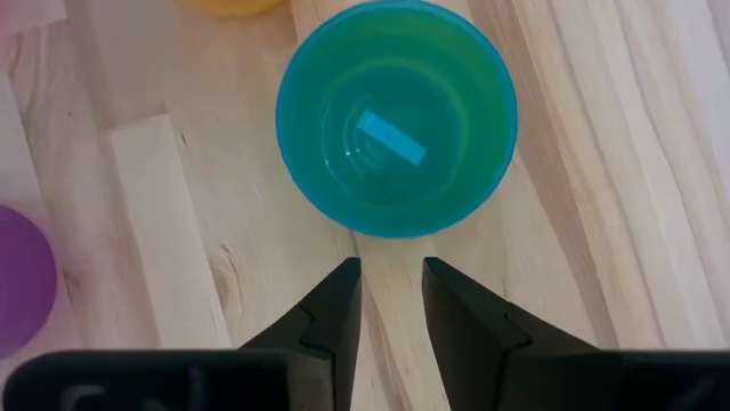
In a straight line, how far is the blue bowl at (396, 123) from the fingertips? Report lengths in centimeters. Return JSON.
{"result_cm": 13.6}
